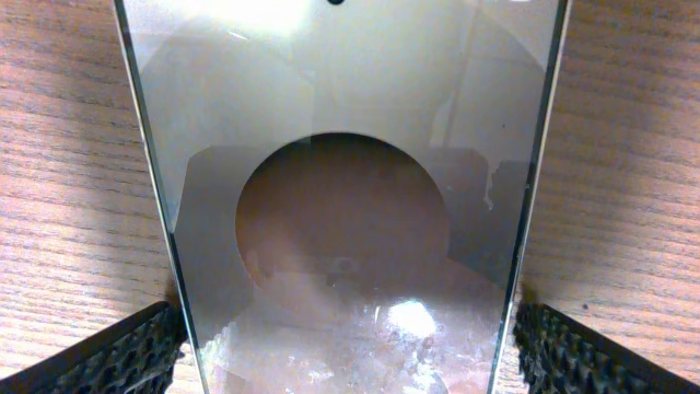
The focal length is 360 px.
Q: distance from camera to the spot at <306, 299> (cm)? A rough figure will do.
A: The distance between the lens and the spot at <306, 299> is 8 centimeters.
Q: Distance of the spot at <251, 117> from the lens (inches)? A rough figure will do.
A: The spot at <251, 117> appears at a camera distance of 3 inches.
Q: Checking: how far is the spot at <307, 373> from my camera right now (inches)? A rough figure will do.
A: Measured from the camera, the spot at <307, 373> is 4 inches away.
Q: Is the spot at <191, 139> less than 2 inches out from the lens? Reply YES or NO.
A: NO
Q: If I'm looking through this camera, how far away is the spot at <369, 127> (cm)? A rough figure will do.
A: The spot at <369, 127> appears at a camera distance of 7 centimeters.
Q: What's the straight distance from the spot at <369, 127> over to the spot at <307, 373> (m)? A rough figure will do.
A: The actual distance between the spot at <369, 127> and the spot at <307, 373> is close to 0.07 meters.
